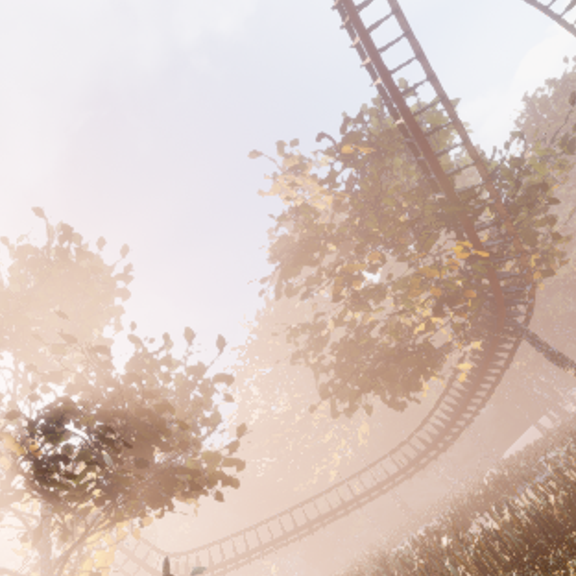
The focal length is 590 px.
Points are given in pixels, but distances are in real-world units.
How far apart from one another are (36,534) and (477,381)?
26.2 m

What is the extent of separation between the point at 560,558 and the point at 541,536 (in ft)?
11.2

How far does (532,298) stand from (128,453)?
1985cm

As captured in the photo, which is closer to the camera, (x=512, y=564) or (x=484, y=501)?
(x=512, y=564)

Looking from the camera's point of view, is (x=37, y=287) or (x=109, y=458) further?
(x=37, y=287)

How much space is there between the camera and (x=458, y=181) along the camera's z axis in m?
80.5

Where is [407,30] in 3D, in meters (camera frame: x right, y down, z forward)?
(4.08, -9.40, 22.40)

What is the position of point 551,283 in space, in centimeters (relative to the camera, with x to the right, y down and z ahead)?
(2743, -63, 6956)

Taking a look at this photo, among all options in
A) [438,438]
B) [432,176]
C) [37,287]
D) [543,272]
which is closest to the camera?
[37,287]

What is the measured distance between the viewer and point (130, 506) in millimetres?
15820

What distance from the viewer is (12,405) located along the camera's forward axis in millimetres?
16180

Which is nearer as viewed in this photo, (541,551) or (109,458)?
(109,458)

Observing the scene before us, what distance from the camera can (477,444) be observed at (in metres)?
74.7

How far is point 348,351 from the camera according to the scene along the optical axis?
2776 cm

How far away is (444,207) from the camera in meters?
23.7

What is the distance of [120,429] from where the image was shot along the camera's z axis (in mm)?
13985

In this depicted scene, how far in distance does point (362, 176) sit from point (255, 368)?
115ft

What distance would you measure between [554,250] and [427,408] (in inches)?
1565

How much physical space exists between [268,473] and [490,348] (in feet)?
120

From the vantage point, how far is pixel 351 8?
22386 mm

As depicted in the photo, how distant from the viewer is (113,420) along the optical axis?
1396 cm

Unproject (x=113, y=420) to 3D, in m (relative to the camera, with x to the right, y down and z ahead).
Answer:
(-4.34, 3.21, 13.96)

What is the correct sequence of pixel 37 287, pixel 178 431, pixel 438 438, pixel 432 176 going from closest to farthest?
pixel 178 431
pixel 37 287
pixel 432 176
pixel 438 438
